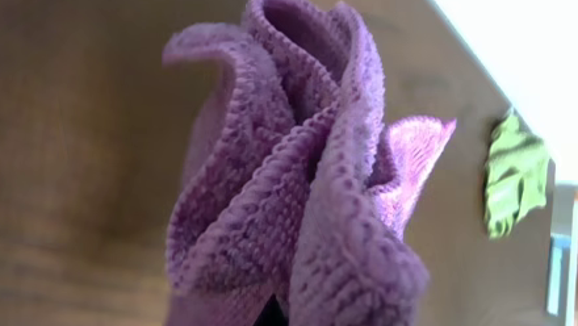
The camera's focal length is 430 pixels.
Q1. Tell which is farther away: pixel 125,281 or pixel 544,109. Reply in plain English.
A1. Pixel 544,109 sits farther back.

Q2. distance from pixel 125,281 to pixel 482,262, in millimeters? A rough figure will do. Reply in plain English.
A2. My estimate is 509 millimeters.

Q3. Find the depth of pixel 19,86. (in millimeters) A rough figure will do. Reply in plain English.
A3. Approximately 168 millimeters.

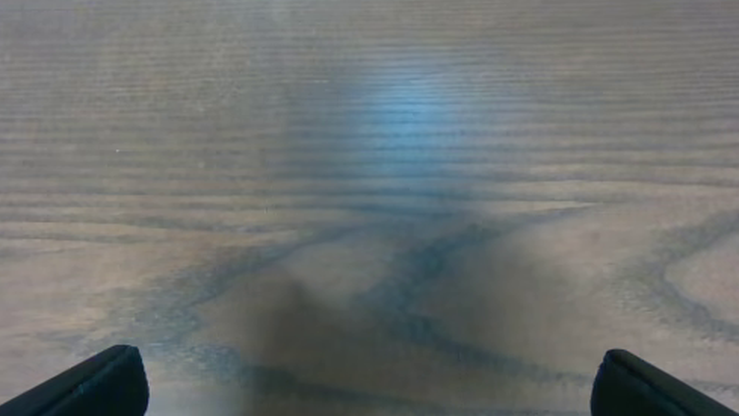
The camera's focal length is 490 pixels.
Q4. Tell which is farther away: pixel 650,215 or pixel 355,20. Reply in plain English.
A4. Pixel 355,20 sits farther back.

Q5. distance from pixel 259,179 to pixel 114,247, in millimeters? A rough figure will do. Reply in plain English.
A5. My estimate is 66 millimeters.

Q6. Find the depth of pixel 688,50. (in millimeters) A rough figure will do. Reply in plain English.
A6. Approximately 260 millimeters.

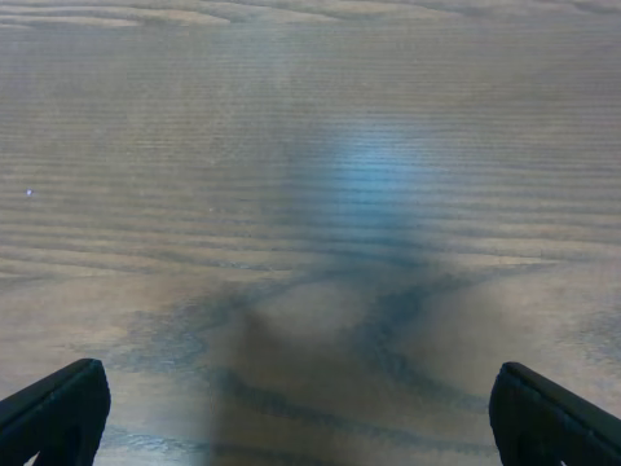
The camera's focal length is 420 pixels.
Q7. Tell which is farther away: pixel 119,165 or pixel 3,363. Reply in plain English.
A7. Pixel 119,165 sits farther back.

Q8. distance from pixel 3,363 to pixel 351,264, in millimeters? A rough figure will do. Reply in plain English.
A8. My estimate is 167 millimeters.

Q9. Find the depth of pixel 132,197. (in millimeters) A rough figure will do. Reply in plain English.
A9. Approximately 222 millimeters.

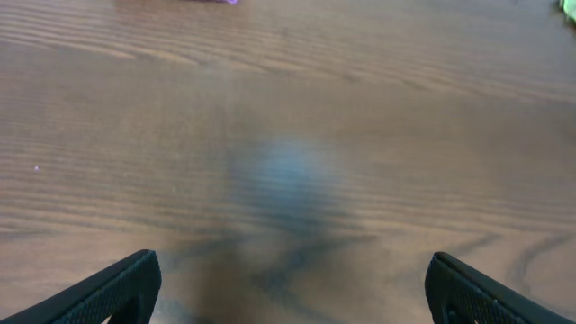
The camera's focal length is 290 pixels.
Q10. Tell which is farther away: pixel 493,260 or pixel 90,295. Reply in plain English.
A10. Pixel 493,260 sits farther back.

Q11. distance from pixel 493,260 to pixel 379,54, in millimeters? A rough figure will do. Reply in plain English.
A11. My estimate is 260 millimeters.

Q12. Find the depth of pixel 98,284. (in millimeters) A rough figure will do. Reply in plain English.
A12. Approximately 69 millimeters.

